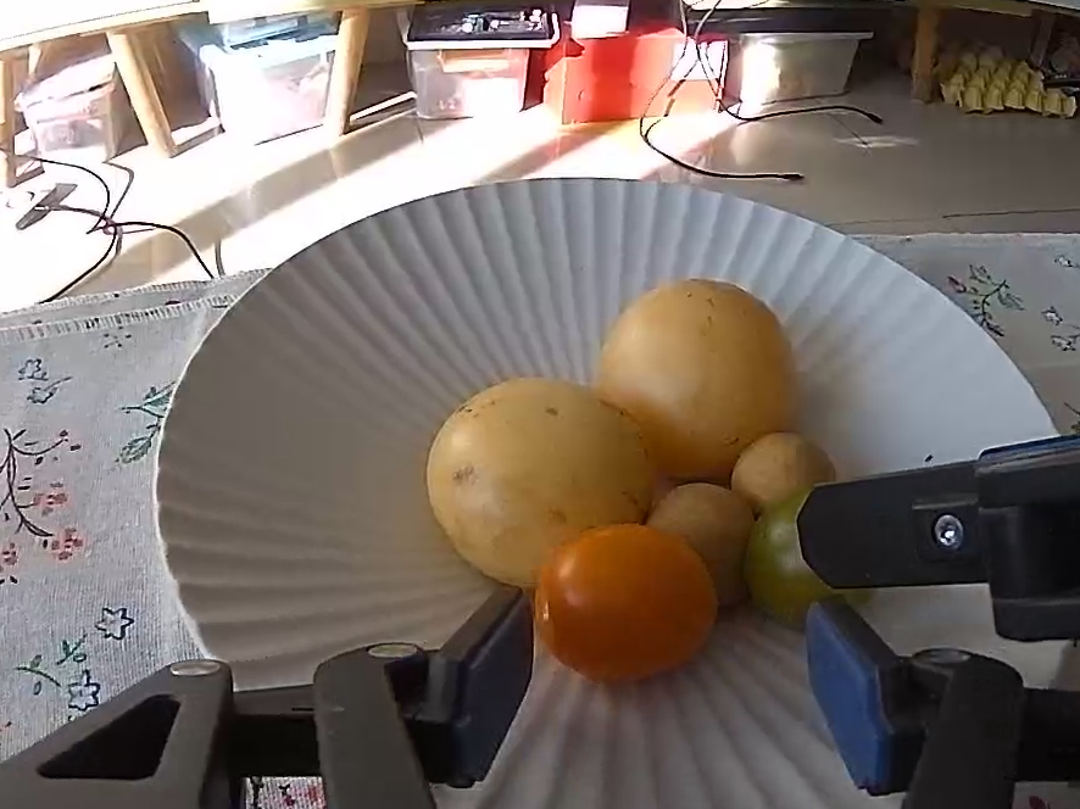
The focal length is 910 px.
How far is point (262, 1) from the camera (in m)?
0.869
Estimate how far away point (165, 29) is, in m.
0.902
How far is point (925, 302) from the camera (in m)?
0.251
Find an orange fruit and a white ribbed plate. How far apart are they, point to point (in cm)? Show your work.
Orange fruit: at (625, 602), depth ≈ 16.4 cm
White ribbed plate: at (301, 541), depth ≈ 17.7 cm
Gap in the image plane ≈ 6.9 cm
Depth gap = 17.7 − 16.4 = 1.3 cm
Straight-line distance = √(gap in the image plane² + depth gap²) = √(6.9² + 1.3²) = 7.0 cm
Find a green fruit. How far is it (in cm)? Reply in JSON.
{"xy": [781, 585], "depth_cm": 18.0}
